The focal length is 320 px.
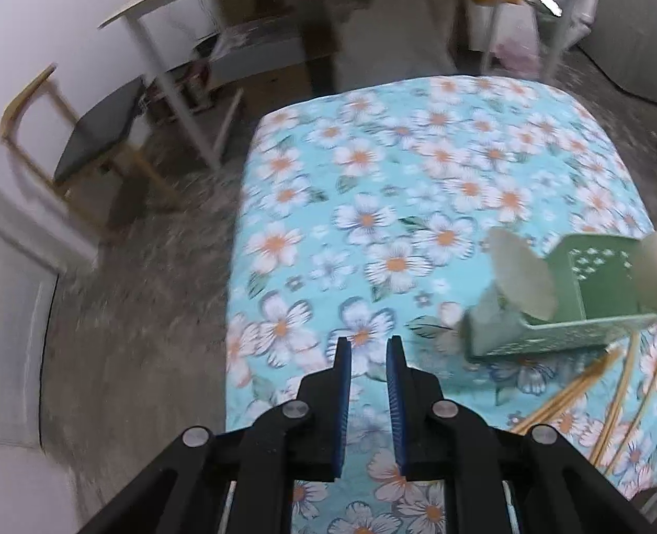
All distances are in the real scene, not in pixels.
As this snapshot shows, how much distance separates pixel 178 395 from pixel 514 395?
869 mm

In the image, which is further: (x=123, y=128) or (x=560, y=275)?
(x=123, y=128)

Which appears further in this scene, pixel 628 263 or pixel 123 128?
pixel 123 128

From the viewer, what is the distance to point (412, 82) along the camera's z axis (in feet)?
1.372

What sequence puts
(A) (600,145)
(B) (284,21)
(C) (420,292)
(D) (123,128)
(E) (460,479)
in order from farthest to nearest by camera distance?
(B) (284,21) → (D) (123,128) → (A) (600,145) → (C) (420,292) → (E) (460,479)

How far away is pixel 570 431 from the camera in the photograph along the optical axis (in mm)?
225

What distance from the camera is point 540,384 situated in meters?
0.252

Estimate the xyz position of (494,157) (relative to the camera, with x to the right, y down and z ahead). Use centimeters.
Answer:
(21.5, -14.7, 36.6)

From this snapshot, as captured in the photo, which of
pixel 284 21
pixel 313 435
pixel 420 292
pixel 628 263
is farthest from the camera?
pixel 284 21

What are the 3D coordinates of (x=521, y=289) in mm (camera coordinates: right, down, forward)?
(107, 12, 156)

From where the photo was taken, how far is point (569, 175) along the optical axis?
33.2 centimetres

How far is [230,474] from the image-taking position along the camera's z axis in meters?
0.067

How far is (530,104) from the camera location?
388 mm

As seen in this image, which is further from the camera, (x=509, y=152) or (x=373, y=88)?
(x=373, y=88)

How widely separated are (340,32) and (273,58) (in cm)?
25.1

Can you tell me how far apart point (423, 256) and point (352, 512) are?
27.2cm

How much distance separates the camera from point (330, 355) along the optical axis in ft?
0.998

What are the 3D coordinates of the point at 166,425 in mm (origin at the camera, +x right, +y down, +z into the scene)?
(-493, 459, 780)

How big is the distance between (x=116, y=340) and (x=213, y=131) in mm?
924

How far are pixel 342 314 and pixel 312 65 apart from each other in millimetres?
969

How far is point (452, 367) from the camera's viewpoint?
0.279 m

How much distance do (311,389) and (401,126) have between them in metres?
0.407

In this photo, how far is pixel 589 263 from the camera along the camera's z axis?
0.209 metres
